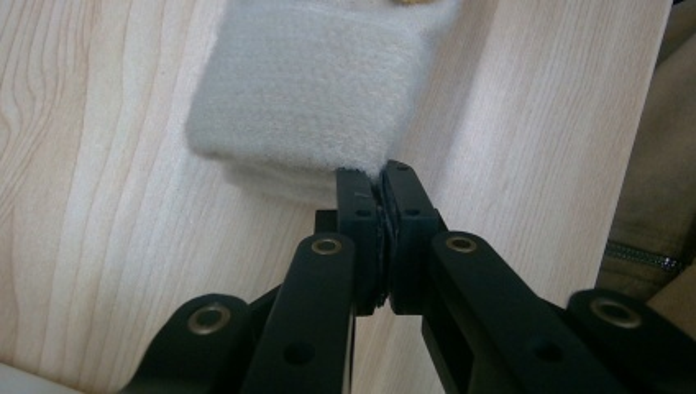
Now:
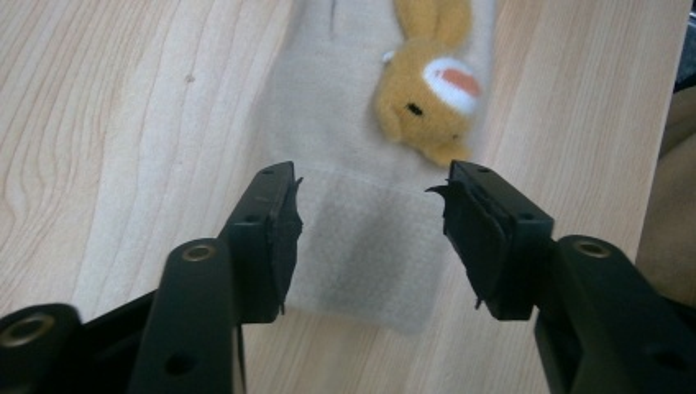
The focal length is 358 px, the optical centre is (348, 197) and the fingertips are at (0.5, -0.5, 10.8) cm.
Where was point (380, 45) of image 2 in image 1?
out of view
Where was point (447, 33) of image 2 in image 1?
out of view
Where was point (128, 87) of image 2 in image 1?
[108, 2]
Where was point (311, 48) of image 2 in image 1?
out of view
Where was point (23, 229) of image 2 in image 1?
[19, 139]
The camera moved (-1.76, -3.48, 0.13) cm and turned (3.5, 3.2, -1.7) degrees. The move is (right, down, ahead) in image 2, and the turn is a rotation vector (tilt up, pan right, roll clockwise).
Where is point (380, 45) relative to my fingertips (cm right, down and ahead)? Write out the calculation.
Match in image 1: out of view, so can't triangulate
Depth by eye ≈ 14.9 cm
Right of the camera = (x - centre x) × depth / focal length = (380 - 348) × 14.9 / 358 = 1.3 cm
Down from the camera = (y - centre y) × depth / focal length = (45 - 197) × 14.9 / 358 = -6.3 cm
Offset = (right, down, depth) - fingertips = (1.3, -6.3, 14.9) - (0.5, -0.5, 10.8) = (0.8, -5.8, 4.1) cm
Between the fingers? no
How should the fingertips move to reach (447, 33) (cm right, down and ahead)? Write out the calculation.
Match in image 1: out of view, so can't triangulate
Depth by eye ≈ 14.1 cm
Right of the camera = (x - centre x) × depth / focal length = (447 - 348) × 14.1 / 358 = 3.9 cm
Down from the camera = (y - centre y) × depth / focal length = (33 - 197) × 14.1 / 358 = -6.5 cm
Offset = (right, down, depth) - fingertips = (3.9, -6.5, 14.1) - (0.5, -0.5, 10.8) = (3.4, -6.0, 3.3) cm
Between the fingers? no
